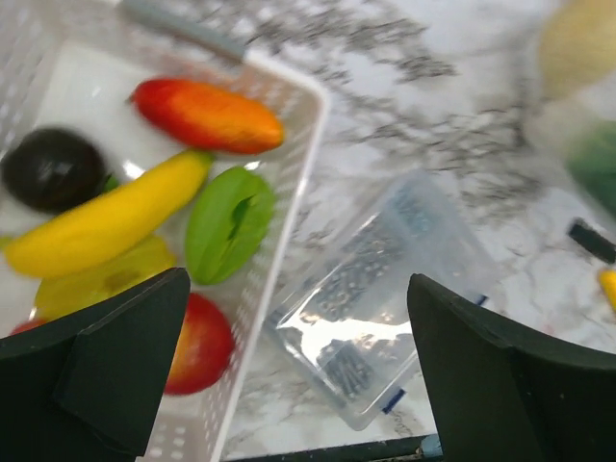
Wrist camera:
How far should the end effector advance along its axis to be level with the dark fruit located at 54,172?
10.2 cm.
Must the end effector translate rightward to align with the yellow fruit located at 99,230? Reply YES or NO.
NO.
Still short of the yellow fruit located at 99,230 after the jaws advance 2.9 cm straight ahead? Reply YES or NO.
YES.
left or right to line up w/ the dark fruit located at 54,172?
Left.
